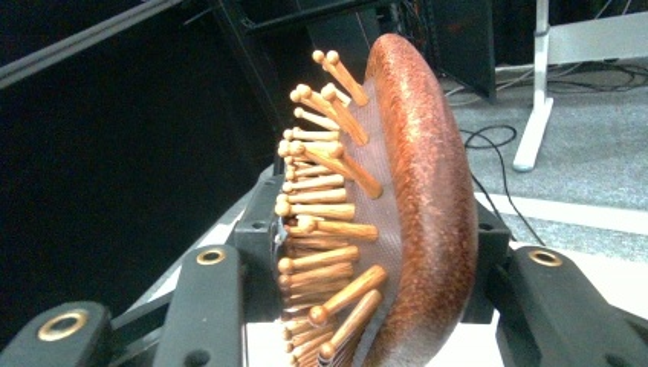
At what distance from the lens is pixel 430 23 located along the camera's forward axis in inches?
67.01

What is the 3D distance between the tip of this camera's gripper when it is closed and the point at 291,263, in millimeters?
34

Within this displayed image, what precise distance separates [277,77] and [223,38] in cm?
26.4

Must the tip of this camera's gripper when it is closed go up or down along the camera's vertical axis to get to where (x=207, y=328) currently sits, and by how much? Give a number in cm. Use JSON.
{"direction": "down", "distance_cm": 1.8}

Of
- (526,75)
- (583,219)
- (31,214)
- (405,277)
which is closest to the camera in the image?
(405,277)

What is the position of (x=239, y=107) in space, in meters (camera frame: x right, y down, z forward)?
(-0.373, -0.333, 1.471)

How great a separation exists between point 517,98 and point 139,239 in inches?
70.10

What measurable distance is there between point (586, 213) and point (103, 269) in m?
1.579

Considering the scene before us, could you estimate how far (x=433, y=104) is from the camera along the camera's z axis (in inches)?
2.57

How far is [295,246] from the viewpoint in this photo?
0.094 m

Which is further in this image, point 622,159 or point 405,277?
point 622,159

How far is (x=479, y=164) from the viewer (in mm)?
1383

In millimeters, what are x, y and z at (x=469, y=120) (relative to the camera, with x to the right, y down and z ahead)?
(720, -310, 1629)

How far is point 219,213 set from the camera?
146.0 centimetres

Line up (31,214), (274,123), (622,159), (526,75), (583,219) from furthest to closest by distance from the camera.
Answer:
1. (526,75)
2. (274,123)
3. (622,159)
4. (583,219)
5. (31,214)

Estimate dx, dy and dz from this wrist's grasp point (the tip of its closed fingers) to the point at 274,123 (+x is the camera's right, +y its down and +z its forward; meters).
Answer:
(-0.235, -0.282, 1.419)

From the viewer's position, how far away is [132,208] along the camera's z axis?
115.0 cm

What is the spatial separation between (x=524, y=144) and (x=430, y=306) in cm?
150.0

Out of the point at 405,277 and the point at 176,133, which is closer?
the point at 405,277

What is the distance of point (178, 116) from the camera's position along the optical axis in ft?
4.098

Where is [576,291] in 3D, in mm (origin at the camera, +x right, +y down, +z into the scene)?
(49, 21, 64)

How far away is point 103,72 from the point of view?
3.392 feet

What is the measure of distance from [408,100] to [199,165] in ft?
4.540

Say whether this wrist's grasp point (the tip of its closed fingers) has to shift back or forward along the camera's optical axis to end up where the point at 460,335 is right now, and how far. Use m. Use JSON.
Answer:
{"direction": "forward", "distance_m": 0.216}

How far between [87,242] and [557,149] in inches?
67.46

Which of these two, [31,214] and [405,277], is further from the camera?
[31,214]

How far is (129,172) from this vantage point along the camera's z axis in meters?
1.131
